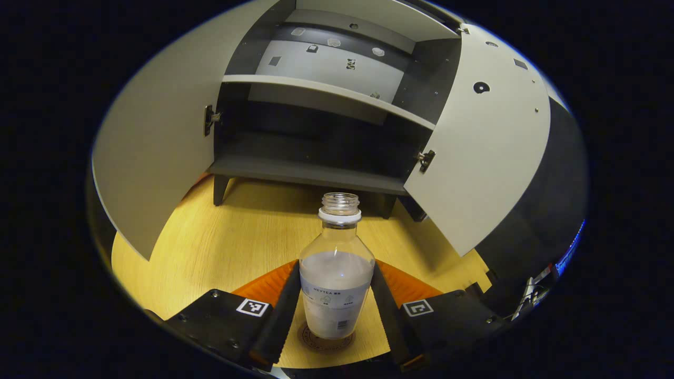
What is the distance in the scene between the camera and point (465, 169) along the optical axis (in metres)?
0.23

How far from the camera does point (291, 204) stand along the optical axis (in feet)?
1.28

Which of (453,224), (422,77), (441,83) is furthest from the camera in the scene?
(422,77)

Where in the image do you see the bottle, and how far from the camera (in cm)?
[337,273], 10.2 cm

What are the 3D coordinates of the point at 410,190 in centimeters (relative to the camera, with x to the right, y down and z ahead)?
(17.2, -0.3, 36.0)

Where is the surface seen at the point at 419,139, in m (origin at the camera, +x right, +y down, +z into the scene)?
(0.206, -0.147, 0.362)

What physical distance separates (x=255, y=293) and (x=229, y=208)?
0.30 metres

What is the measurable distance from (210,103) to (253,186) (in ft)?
0.89

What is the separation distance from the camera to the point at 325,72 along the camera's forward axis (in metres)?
0.42

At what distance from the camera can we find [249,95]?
1.286 ft

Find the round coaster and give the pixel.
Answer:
[323, 344]

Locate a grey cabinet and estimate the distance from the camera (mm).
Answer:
(315,173), 323 mm

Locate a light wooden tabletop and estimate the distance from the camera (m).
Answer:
(237, 231), 0.280 m

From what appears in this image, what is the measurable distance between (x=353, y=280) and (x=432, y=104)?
468 millimetres

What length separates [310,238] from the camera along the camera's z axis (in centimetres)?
32.5

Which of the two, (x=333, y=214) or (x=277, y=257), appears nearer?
(x=333, y=214)

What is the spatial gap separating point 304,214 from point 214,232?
8.12 inches

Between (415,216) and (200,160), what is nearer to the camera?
(200,160)

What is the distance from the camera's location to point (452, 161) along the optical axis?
26.3 centimetres

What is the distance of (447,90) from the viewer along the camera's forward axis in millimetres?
269

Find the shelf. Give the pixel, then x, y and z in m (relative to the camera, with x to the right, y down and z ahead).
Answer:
(326, 87), at (-0.016, -0.192, 0.224)

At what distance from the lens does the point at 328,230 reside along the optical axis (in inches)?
4.47
